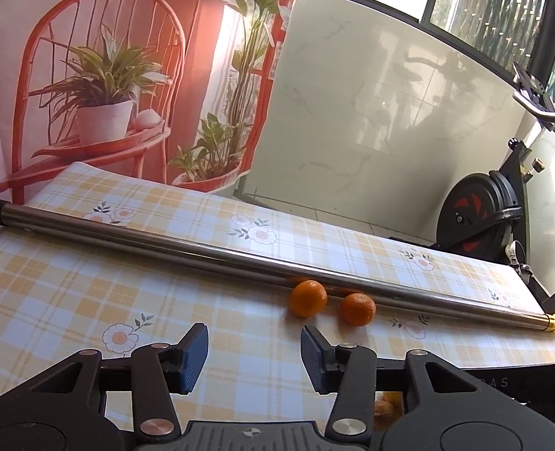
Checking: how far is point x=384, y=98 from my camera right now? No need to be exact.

roughly 129cm

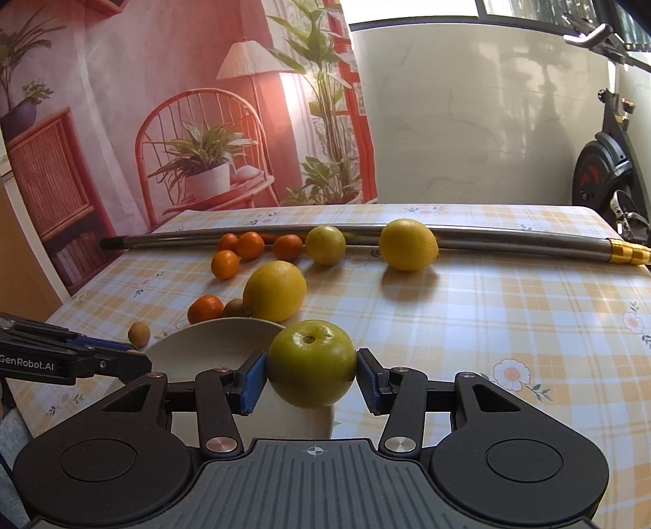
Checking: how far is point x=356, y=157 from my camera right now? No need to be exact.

roughly 113cm

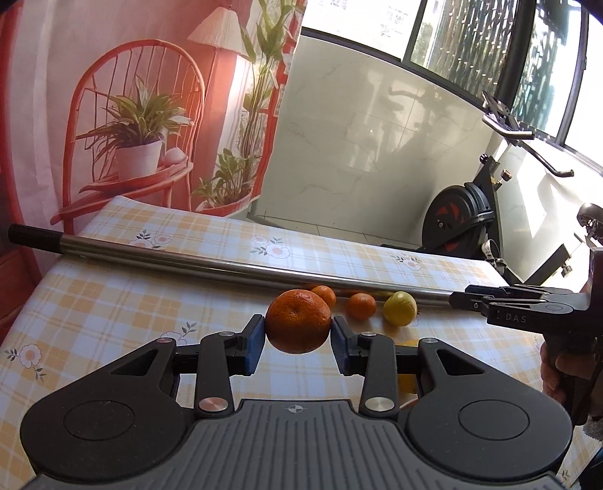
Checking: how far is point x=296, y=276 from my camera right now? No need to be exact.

roughly 36cm

